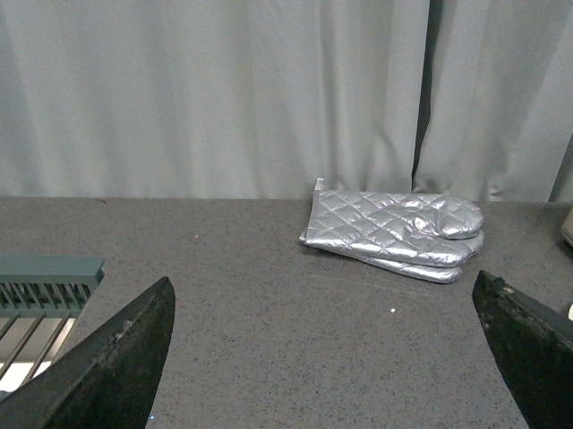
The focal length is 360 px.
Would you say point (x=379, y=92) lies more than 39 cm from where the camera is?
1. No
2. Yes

2. Yes

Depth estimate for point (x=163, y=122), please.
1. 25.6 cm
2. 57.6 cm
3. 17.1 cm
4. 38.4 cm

2. 57.6 cm

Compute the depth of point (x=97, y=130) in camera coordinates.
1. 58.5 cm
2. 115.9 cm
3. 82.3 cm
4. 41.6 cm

1. 58.5 cm

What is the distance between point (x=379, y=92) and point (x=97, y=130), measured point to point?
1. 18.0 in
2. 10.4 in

1. 18.0 in

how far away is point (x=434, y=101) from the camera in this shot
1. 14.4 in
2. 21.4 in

2. 21.4 in

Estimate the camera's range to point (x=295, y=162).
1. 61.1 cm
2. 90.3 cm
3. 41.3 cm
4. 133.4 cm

1. 61.1 cm

